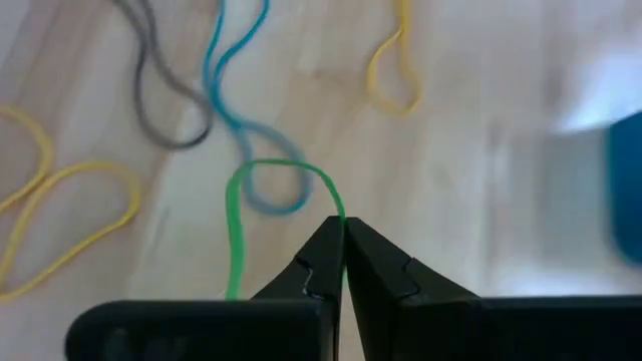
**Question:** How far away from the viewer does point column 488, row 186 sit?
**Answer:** 20.1 cm

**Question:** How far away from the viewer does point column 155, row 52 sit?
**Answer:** 15.5 cm

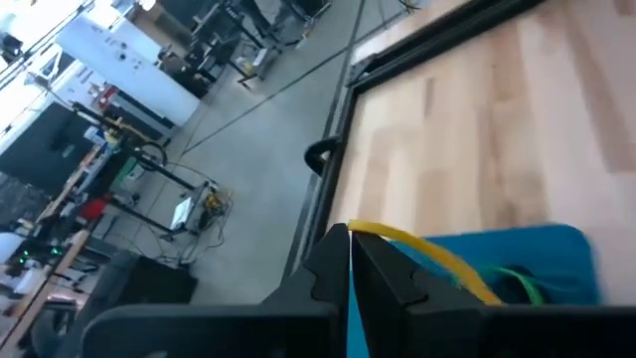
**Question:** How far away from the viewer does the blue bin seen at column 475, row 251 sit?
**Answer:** 25.4 cm

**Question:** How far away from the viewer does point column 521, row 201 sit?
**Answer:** 29.8 cm

